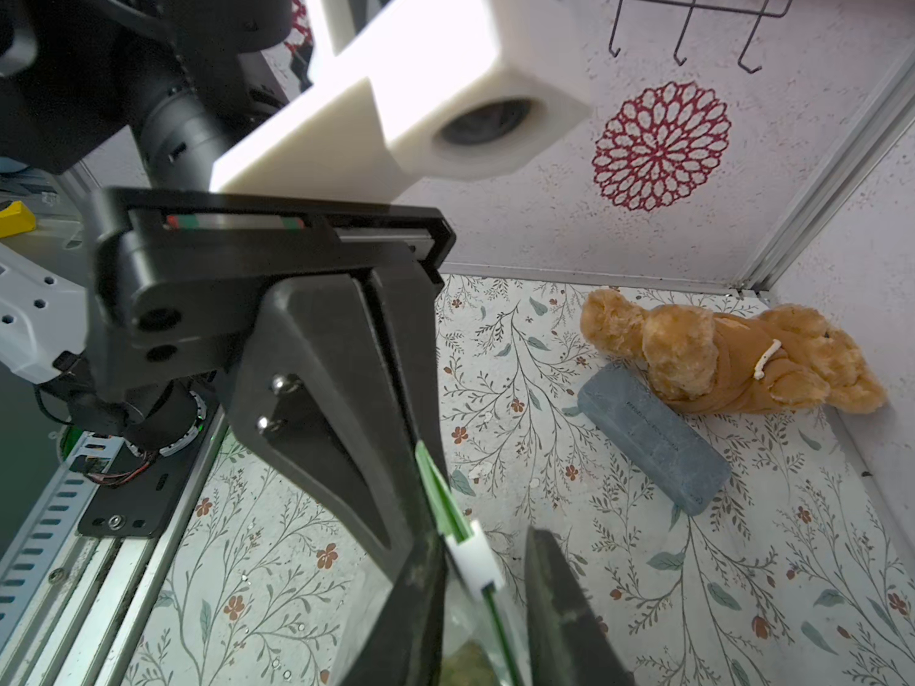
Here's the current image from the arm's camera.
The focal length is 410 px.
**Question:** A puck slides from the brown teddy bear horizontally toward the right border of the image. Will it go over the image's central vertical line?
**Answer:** No.

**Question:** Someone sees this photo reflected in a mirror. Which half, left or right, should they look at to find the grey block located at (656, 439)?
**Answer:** Left.

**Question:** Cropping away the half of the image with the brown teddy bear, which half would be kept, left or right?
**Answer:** Left.

